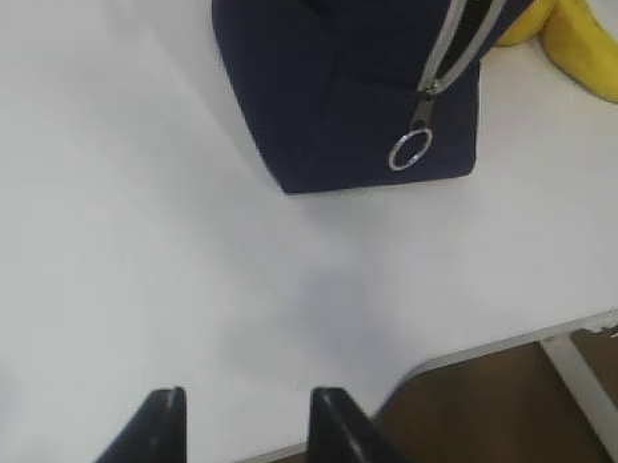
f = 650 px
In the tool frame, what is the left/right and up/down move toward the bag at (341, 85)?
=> It's 5.7 cm to the right and 3.2 cm up in the gripper's frame.
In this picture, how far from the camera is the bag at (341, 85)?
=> Depth: 37.6 cm.
